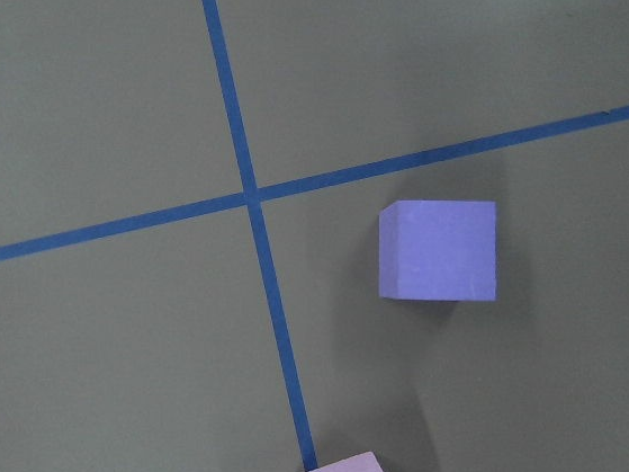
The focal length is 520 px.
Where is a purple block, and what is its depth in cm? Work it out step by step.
Location: (437, 246)
Endpoints: (379, 250), (495, 250)
Apparent span = 495 - 379 = 116 px
True span ~ 7.5 cm
Distance = focal length * true span / apparent span = 520 * 7.5 / 116 = 33.6 cm
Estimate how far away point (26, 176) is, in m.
0.38
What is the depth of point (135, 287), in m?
0.38
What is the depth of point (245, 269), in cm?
37.6
